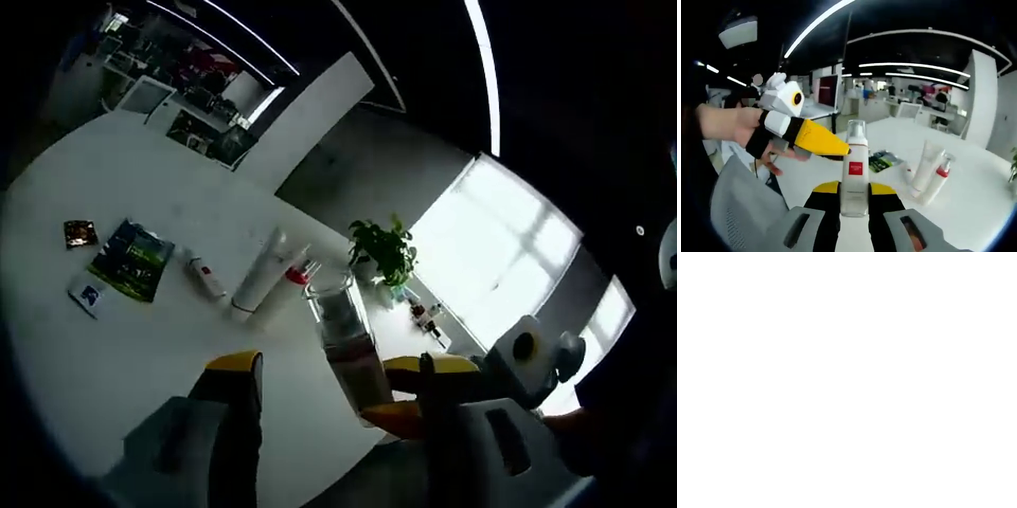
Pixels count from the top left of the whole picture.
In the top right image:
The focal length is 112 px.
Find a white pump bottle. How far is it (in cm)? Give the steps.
Pixel: (854, 170)
Opposite edges: (843, 168), (868, 169)
Size in pixels = √((868 − 843)² + (169 − 168)²) = 25 px
Real size ≈ 2.6 cm
Depth = focal length × real size / size in pixels = 112 × 2.6 / 25 = 11.6 cm
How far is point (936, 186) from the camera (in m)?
0.205
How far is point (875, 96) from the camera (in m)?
3.090
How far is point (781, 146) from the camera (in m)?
0.126
